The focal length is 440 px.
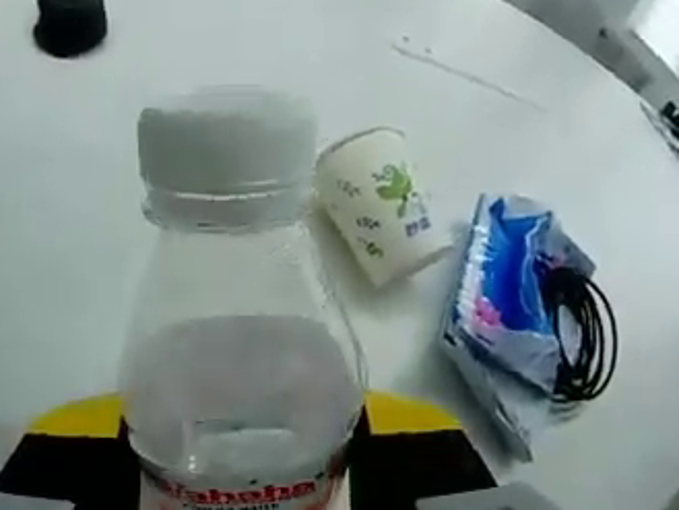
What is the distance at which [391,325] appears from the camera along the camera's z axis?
0.266 m

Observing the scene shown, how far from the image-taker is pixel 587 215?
481 mm

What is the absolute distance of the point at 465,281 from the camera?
28.4 centimetres

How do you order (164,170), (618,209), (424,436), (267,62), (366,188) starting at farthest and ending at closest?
(618,209), (267,62), (366,188), (424,436), (164,170)

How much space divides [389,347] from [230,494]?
18.4cm

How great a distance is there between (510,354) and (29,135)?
13.29 inches

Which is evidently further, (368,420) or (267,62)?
(267,62)

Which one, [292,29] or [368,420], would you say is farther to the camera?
[292,29]

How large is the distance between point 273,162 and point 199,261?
0.073 ft

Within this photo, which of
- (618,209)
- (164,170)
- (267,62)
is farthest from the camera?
(618,209)

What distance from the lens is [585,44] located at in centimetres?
159.9

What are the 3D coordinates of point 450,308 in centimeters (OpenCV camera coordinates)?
(7.3, 3.5, 27.5)

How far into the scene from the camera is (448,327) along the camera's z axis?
26.1 cm

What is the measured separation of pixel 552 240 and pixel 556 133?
328 millimetres

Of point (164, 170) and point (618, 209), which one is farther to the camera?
point (618, 209)

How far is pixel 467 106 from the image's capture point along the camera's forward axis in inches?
19.02

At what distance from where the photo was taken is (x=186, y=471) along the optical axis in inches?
3.04

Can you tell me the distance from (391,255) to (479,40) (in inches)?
24.29

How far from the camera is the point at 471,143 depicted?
436 millimetres

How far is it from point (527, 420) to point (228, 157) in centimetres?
27.8

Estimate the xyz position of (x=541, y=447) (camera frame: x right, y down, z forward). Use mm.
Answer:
(151, 138, 268)

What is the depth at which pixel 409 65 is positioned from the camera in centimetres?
48.0

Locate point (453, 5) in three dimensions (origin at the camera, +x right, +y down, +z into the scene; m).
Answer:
(0.252, -0.480, 0.752)
